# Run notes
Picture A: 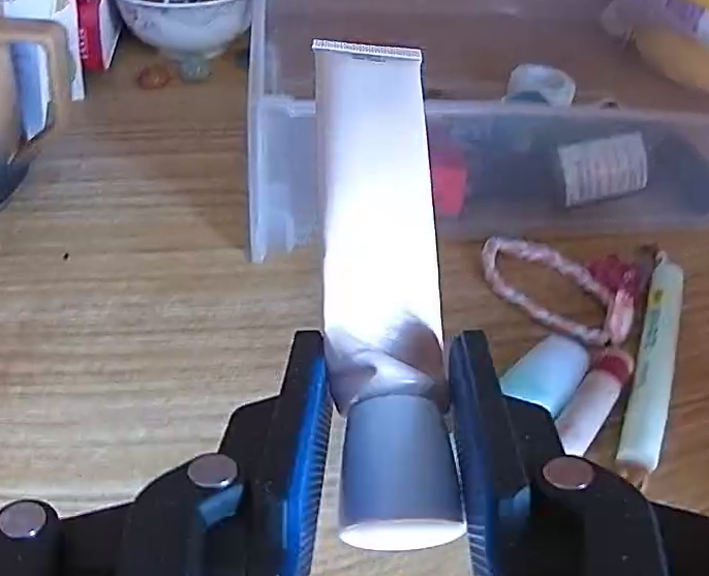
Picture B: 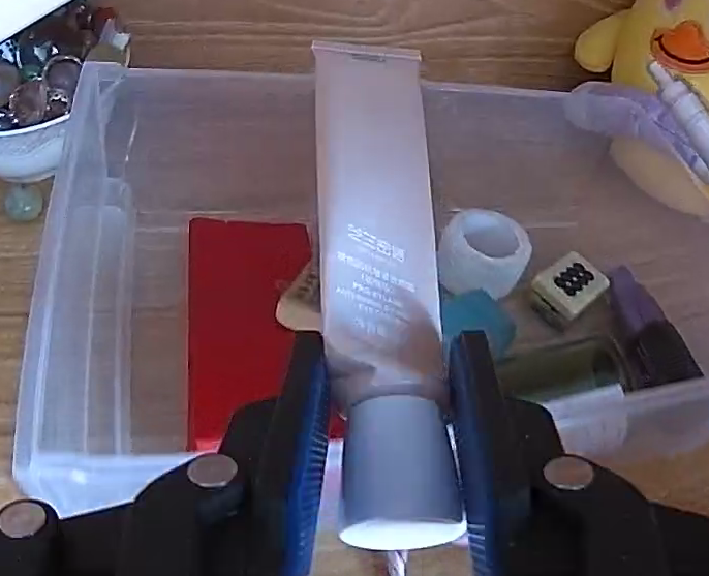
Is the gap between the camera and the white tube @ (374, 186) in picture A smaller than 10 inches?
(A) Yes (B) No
(A) Yes
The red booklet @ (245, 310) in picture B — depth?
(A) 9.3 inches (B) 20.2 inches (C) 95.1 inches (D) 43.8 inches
(A) 9.3 inches
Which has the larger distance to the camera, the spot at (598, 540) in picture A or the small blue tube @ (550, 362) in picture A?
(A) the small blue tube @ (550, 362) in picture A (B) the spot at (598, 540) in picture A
(A) the small blue tube @ (550, 362) in picture A
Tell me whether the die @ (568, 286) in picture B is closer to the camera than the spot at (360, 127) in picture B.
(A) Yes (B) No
(B) No
